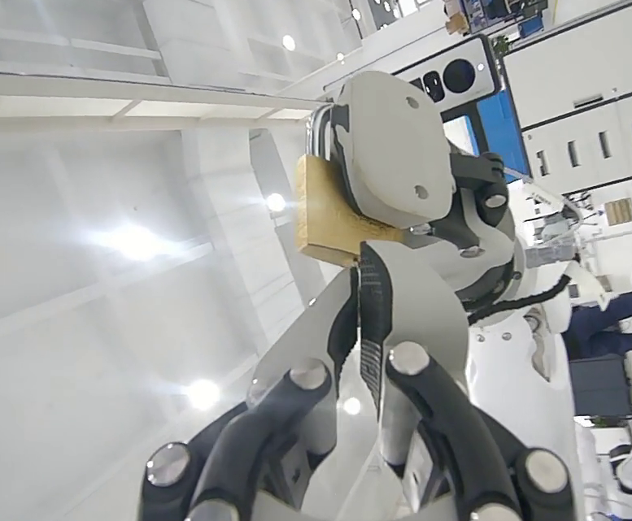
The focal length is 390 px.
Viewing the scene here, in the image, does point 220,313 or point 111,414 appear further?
point 220,313

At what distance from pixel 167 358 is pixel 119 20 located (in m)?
3.788

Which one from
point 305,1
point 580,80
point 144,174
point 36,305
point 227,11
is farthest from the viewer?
point 305,1

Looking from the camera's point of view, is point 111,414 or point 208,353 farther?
point 208,353

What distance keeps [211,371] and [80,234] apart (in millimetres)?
1948

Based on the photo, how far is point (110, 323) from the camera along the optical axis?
151.96 inches

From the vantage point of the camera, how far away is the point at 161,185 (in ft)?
14.267

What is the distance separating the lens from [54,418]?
343.7 cm

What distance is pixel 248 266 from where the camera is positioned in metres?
4.483

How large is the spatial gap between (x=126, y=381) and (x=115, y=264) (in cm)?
116.4

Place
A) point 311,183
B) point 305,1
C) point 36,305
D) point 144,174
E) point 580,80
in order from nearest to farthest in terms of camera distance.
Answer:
1. point 311,183
2. point 580,80
3. point 36,305
4. point 144,174
5. point 305,1

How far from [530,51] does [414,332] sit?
7.057ft

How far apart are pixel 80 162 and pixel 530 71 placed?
3887 millimetres

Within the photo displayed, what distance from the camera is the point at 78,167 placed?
3.820m

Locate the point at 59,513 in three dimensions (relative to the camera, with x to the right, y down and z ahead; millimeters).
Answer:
(-2197, 2166, 3282)

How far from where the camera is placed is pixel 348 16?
6.509m

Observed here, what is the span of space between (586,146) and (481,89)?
2015 millimetres

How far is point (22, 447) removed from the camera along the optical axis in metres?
3.216

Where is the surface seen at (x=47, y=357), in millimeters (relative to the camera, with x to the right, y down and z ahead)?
(-2347, 847, 3481)

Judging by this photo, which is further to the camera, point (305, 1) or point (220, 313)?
point (305, 1)

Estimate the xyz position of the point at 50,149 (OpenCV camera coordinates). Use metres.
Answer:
(-2.437, -1.033, 3.681)

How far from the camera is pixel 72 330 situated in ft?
11.962

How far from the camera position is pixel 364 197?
12.3 cm
